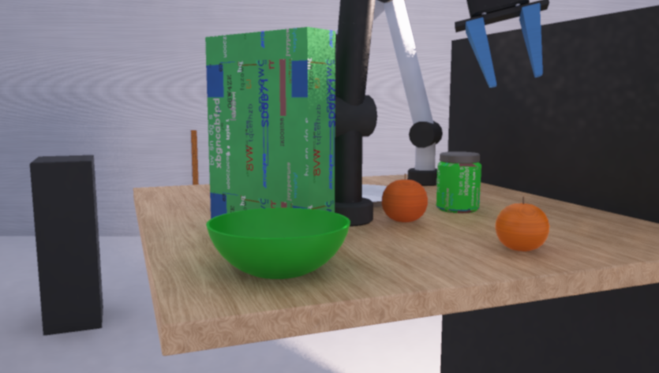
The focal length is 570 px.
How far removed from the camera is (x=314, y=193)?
78.9 cm

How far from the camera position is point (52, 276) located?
236.3 centimetres

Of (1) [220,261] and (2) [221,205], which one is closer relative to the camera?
(1) [220,261]

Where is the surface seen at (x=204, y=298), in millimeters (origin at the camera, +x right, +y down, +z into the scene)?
(-126, 113, 573)

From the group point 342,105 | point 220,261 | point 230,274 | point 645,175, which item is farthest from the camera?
point 645,175

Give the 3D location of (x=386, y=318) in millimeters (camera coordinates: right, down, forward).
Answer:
(59, 136, 585)

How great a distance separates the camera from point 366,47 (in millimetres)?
861

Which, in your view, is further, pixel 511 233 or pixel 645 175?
pixel 645 175

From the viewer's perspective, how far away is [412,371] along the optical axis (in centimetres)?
208.3

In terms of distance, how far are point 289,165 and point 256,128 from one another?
3.16 inches

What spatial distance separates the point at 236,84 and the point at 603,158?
0.697 m

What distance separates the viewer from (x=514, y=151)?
1.303 metres

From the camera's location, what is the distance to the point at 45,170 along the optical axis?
229.6 centimetres

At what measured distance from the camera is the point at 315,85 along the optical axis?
76.8cm

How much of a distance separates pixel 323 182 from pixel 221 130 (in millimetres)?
192

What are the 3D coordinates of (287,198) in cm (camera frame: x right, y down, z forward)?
(-5.9, 1.7, 80.4)

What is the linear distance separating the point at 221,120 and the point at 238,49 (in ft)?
0.370

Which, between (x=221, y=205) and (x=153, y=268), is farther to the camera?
(x=221, y=205)

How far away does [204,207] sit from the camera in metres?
1.048

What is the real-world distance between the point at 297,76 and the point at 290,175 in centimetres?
13.7

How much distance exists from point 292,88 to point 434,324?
196.9 cm

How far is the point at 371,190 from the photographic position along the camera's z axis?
1.180 metres

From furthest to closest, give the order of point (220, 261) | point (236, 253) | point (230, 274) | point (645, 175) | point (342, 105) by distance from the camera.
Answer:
1. point (645, 175)
2. point (342, 105)
3. point (220, 261)
4. point (230, 274)
5. point (236, 253)
